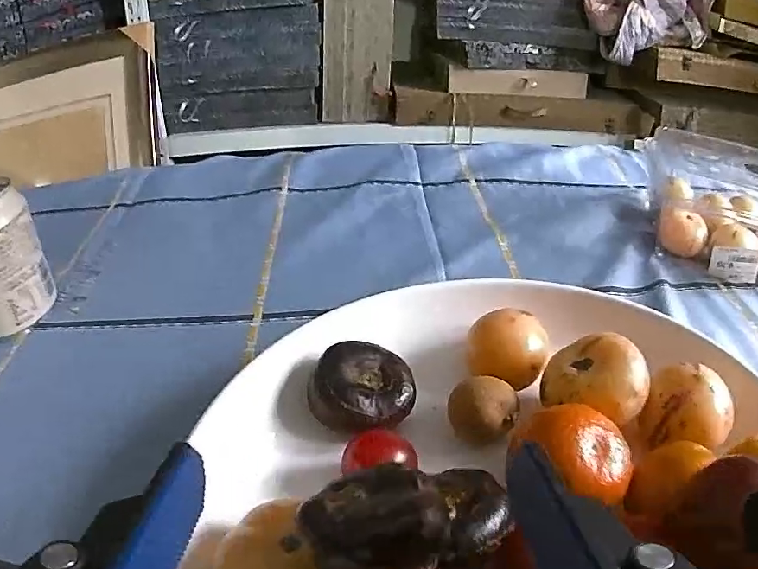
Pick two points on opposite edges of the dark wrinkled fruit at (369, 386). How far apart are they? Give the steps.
True size: about 4.4 cm
Opposite edges: (308, 386), (415, 386)
Apparent size = 415 - 308 = 107 px
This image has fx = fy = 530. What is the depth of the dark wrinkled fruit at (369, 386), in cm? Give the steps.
Distance from the camera = focal length * true size / apparent size = 530 * 4.4 / 107 = 21.8 cm
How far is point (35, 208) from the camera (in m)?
0.445
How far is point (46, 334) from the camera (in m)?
0.294
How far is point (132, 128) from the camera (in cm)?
109.1
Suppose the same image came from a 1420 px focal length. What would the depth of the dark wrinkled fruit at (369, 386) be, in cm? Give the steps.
Distance from the camera = focal length * true size / apparent size = 1420 * 4.4 / 107 = 58.4 cm
